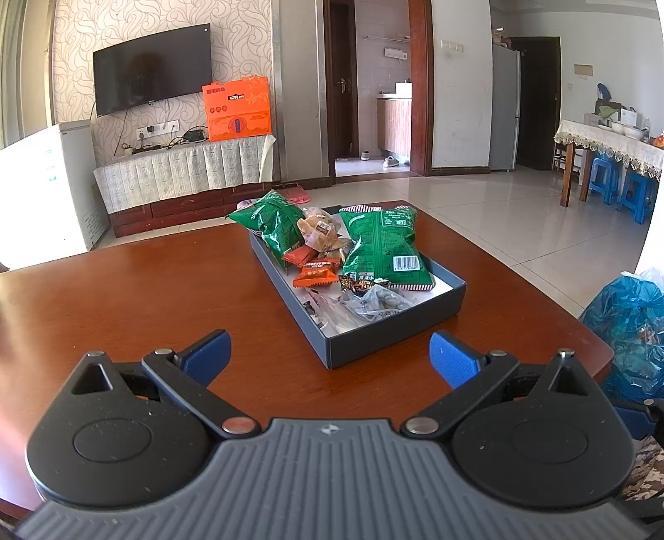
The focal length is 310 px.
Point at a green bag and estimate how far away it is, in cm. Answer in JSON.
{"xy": [273, 214], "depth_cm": 42.9}
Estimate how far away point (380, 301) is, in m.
0.32
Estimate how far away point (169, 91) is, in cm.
172.6
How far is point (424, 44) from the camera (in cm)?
221.0
